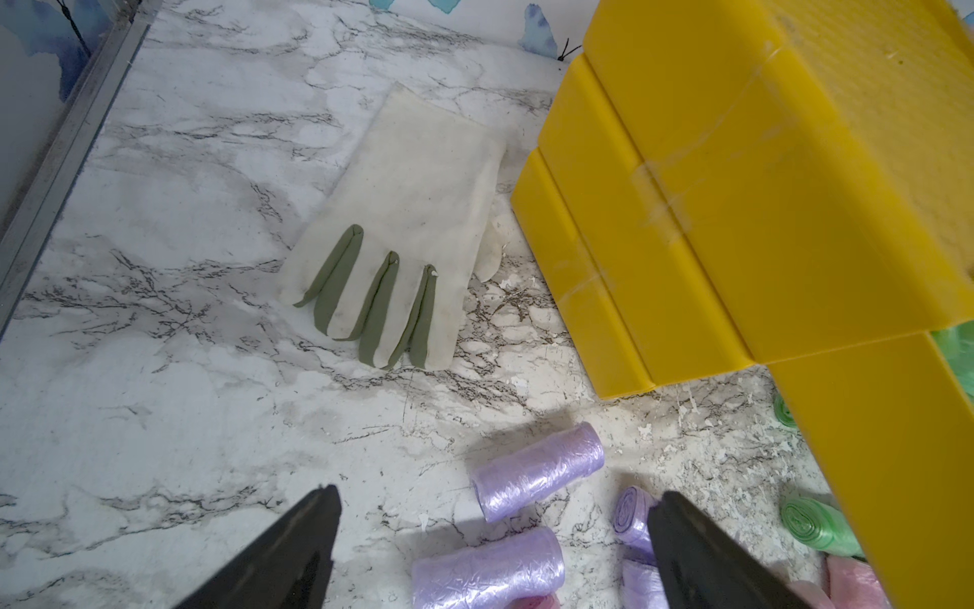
L/R offset from the jaws to the cream glove - Left by 7.7 cm
L/R of the lilac rolls w.r.t. gripper - Right
jaw tips to the cream glove forward along the tool axis - 24.3 cm
the cream glove vertical alignment error from the tool axis, hand camera - Up by 1.2 cm
